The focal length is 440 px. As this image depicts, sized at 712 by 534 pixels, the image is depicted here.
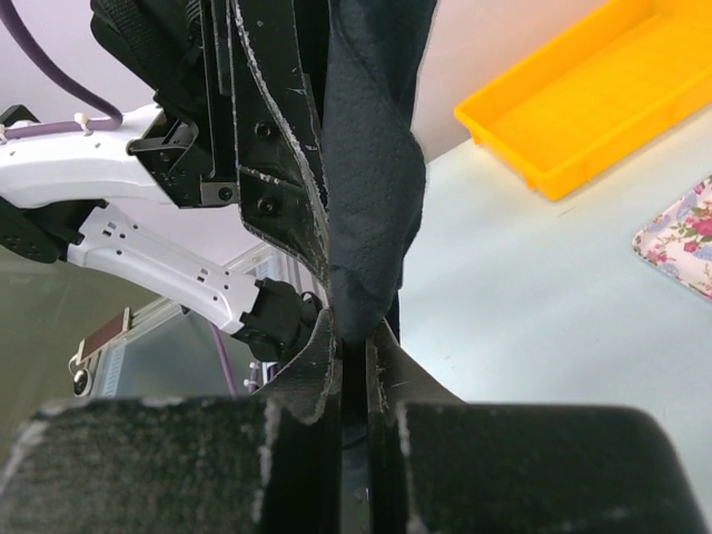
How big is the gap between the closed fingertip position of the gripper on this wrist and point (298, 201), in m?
0.046

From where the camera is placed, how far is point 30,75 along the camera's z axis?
23.63 inches

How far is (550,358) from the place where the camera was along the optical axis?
46.2 cm

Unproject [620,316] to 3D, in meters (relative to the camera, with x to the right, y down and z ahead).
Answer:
(0.271, 0.049, 0.451)

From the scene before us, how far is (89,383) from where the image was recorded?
87.2 centimetres

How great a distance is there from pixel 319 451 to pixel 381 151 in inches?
2.54

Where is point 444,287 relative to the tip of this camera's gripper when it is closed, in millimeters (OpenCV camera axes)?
(113, 7, 437)

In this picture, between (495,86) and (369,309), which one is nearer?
(369,309)

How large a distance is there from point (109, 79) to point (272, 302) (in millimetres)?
414

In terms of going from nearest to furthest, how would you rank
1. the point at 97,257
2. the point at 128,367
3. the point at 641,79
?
1. the point at 97,257
2. the point at 641,79
3. the point at 128,367

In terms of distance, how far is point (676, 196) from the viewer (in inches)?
19.55

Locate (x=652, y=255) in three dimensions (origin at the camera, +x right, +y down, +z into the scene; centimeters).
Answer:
(31.8, -1.6, 46.9)

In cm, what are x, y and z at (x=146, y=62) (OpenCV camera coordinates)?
(-11.4, -10.9, 22.8)

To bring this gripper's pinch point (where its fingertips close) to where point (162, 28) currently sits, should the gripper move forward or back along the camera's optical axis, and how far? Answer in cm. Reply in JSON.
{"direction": "forward", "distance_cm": 6.1}

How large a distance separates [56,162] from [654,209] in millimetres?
602

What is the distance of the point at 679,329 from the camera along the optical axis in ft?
1.368

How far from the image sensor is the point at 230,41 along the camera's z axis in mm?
149

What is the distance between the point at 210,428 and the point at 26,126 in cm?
43.9

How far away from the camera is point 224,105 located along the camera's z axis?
0.590 feet

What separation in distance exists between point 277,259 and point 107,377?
42.6cm

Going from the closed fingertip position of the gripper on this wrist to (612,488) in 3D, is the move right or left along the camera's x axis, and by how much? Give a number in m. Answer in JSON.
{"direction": "right", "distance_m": 0.019}

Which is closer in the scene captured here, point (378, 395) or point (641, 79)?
point (378, 395)

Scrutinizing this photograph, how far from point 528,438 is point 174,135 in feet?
0.980

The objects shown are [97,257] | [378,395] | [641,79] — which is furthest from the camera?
[641,79]

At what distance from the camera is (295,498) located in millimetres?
46

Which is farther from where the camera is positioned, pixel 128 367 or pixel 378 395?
pixel 128 367

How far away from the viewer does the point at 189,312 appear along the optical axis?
85.1 centimetres
